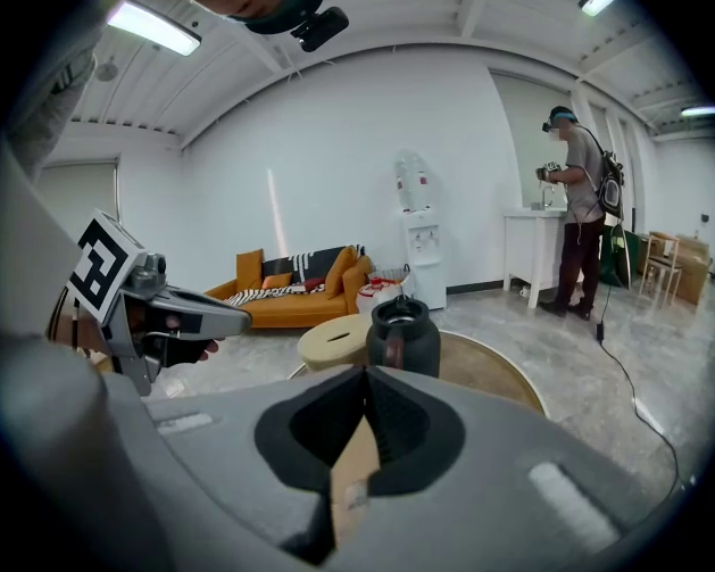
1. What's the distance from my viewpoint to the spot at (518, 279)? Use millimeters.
1459 millimeters.
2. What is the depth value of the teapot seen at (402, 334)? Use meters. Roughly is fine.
0.24 meters.
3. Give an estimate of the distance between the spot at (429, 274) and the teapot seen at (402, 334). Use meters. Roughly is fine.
1.26 meters.
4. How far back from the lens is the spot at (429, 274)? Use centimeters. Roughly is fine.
137 centimeters.
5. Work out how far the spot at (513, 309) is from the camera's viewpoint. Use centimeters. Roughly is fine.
118 centimeters.
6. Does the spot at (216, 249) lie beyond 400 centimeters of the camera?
Nope.
